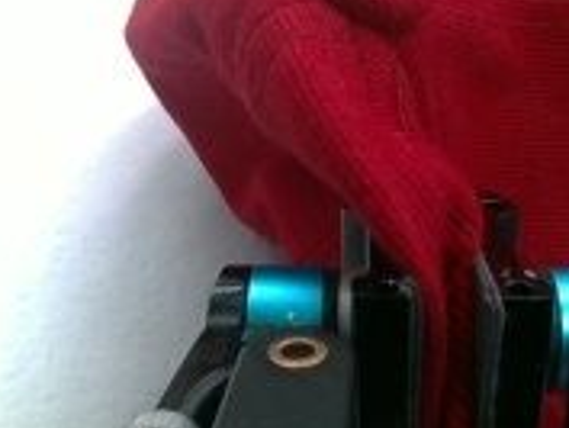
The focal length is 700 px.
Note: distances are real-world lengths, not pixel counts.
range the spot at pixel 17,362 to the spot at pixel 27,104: 89 millimeters
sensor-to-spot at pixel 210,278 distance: 192 millimeters
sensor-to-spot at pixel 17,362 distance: 171 millimeters
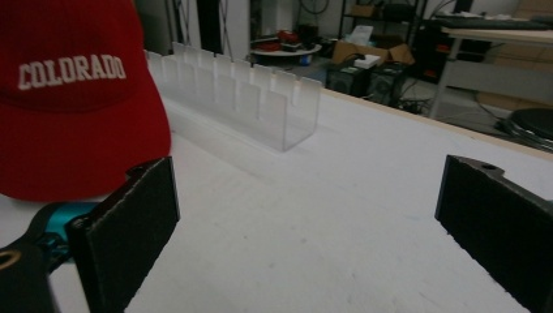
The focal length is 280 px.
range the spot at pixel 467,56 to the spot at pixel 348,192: 2457 millimeters
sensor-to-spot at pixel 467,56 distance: 2136 millimeters
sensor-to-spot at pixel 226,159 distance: 303 millimeters
